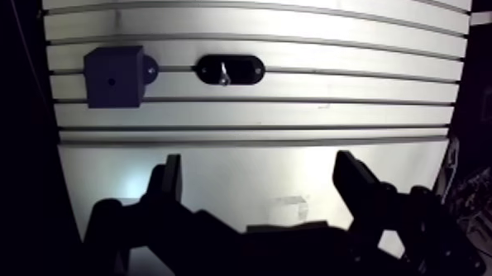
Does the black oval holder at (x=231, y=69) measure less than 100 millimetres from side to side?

Yep

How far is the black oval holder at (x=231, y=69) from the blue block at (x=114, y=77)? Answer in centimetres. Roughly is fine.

~17 centimetres

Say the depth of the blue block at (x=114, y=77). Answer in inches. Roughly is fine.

~16 inches

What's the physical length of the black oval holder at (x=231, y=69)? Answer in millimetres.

~110 millimetres

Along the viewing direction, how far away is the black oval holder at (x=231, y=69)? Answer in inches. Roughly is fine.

~19 inches

